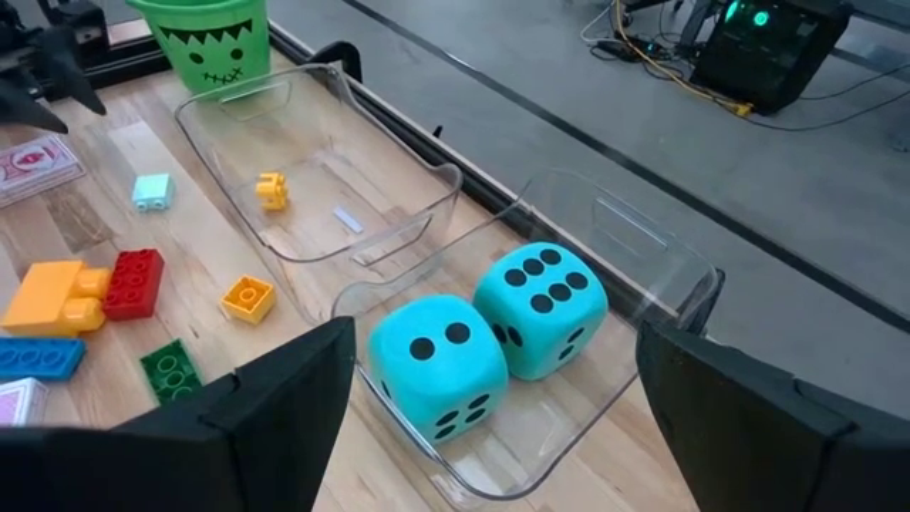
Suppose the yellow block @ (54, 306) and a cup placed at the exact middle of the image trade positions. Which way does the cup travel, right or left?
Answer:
left
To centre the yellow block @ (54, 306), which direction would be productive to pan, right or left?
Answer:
left
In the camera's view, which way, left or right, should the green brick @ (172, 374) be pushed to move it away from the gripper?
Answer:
left
